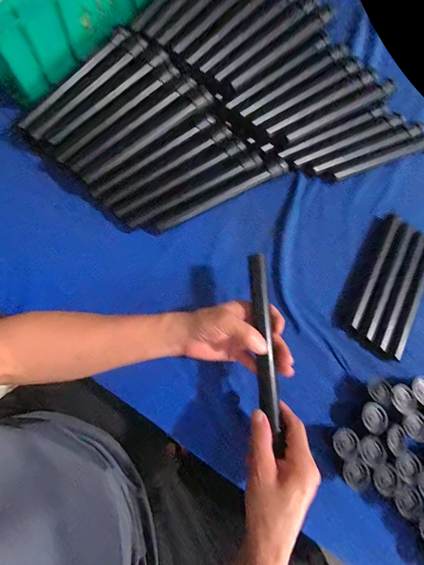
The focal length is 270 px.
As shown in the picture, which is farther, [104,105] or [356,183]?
[356,183]

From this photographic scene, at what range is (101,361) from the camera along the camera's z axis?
1.099 feet

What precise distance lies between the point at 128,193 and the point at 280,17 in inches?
16.33

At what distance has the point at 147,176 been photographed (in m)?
0.43

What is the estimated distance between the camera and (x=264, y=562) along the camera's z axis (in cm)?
25.0

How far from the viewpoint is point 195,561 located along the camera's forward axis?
1.267 feet

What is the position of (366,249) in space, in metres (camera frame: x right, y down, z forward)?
(0.259, -0.055, 0.451)

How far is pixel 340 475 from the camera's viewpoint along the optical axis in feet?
1.18

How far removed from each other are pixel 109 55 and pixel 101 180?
21.5 cm

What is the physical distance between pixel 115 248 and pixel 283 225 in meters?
0.28

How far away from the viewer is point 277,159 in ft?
1.53

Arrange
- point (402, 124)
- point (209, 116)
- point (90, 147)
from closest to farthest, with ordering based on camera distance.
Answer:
point (90, 147) → point (209, 116) → point (402, 124)

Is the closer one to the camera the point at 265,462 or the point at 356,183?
the point at 265,462

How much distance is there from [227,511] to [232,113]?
647mm

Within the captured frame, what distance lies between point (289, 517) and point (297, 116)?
0.56m

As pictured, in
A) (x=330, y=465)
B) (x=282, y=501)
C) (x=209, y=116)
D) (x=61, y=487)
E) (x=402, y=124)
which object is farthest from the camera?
(x=402, y=124)

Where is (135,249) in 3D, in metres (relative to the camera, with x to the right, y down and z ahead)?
(-0.120, -0.052, 0.424)

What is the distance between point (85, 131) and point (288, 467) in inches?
20.42

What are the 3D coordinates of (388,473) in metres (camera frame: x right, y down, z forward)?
(0.228, 0.246, 0.347)

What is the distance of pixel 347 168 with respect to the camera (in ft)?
1.59

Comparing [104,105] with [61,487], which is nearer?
[61,487]

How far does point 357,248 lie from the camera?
0.45m

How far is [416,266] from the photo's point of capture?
0.44 m
